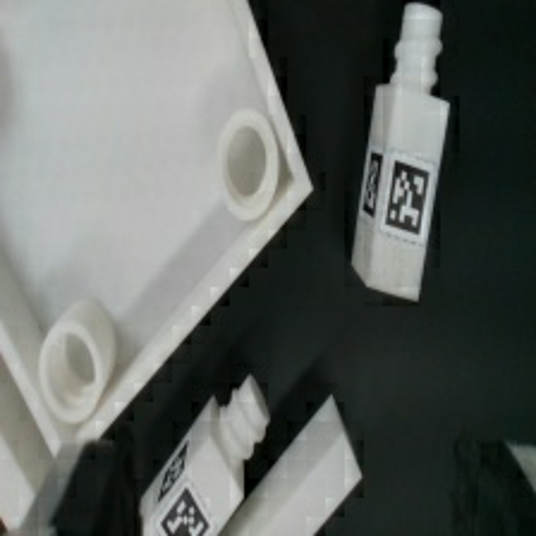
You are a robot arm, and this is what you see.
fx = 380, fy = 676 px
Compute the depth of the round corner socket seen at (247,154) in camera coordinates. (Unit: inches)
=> Approximately 8.7 inches
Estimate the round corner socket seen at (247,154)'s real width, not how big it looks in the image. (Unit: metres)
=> Approximately 0.032 metres
